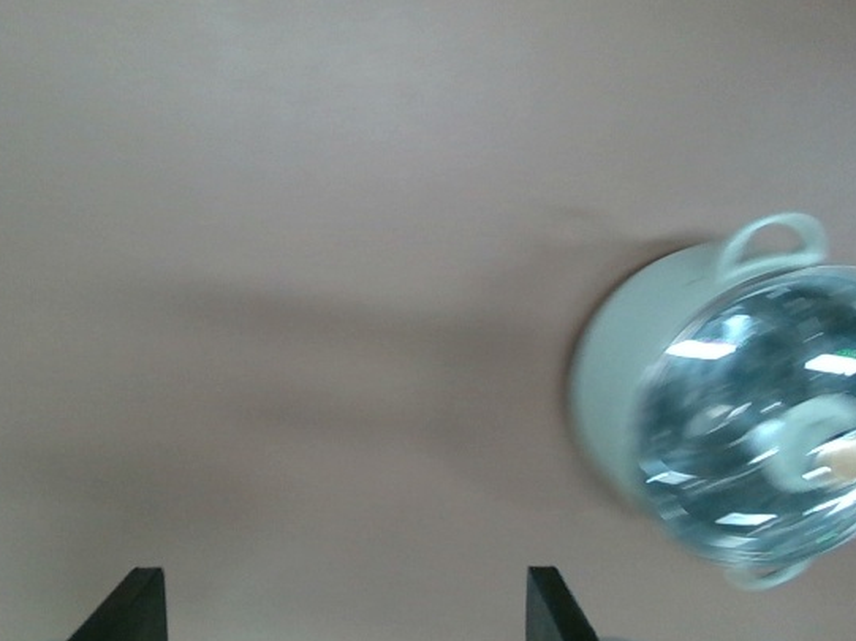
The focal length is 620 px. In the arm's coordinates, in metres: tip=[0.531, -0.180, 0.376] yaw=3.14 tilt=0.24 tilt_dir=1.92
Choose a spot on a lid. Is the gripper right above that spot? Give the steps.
Lid: pixel (763, 412)
Going straight down, the gripper lands at: (336, 286)
Gap right in the image ≈ 0.304 m
Gap up in the image ≈ -0.075 m
Image right, in the arm's axes = (cos(yaw), sin(yaw)) = (cos(3.14), sin(3.14)) = (-1.000, 0.002)
Image up, in the arm's axes = (-sin(yaw), cos(yaw)) = (-0.002, -1.000)
Move = gap right · image right + gap up · image up = 0.304 · (-1.000, 0.002) + (-0.075) · (-0.002, -1.000) = (-0.304, 0.076) m
New position = tip + move = (0.531, -0.180) + (-0.304, 0.076) = (0.227, -0.104) m
Length of the move = √((-0.304)² + 0.076²) = 0.313 m
Lined up (within 0.02 m)? 0.313 ≥ 0.02, so no
